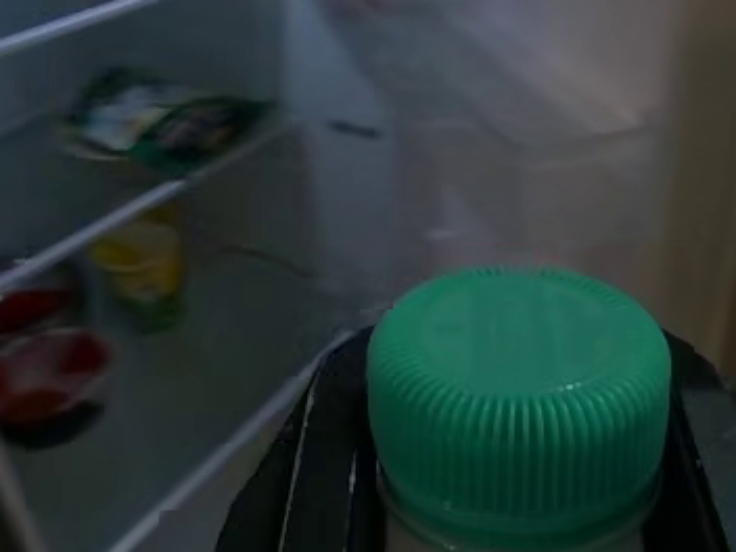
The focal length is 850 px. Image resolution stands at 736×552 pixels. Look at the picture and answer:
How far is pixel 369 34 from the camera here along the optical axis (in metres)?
0.589

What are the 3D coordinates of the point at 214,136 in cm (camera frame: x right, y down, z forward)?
(-14.6, -13.3, 80.6)

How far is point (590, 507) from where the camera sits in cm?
7.3

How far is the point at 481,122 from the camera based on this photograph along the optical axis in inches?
16.61

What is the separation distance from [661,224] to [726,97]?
66mm

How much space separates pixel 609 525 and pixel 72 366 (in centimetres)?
81.4

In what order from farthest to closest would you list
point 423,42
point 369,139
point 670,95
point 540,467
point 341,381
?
point 369,139 > point 423,42 > point 670,95 > point 341,381 > point 540,467

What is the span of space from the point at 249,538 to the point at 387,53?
509 millimetres

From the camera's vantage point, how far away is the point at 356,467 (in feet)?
0.262

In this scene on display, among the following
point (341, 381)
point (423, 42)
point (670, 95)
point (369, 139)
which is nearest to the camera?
point (341, 381)

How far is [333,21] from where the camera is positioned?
63.5 cm

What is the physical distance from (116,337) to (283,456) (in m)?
0.855

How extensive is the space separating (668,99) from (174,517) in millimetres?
584

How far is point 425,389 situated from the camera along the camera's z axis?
2.76 inches

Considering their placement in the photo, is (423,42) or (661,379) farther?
(423,42)

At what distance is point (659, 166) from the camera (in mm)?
348

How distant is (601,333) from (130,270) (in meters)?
0.831

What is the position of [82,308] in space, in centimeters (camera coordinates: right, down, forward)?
(-29.5, 3.1, 90.4)

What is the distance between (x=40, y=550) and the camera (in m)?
0.668

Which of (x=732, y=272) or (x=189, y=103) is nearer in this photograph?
(x=732, y=272)

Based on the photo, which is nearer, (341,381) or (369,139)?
(341,381)

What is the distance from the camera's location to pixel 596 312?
7.9cm

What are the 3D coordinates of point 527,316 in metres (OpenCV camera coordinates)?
(0.015, 0.004, 0.077)
